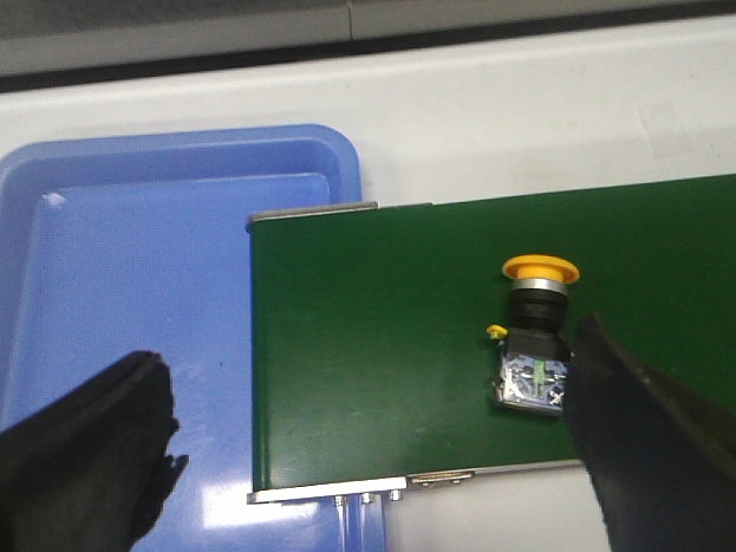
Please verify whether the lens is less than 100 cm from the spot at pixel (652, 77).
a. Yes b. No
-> a
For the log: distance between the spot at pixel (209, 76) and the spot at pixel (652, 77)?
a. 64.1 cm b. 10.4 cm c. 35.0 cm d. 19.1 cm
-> c
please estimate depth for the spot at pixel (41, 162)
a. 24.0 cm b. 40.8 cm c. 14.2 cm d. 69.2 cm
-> b
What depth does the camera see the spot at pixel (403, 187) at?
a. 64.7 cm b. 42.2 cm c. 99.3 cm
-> b
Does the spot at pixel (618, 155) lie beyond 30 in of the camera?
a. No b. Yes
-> a
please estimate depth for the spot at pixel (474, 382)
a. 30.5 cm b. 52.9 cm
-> a
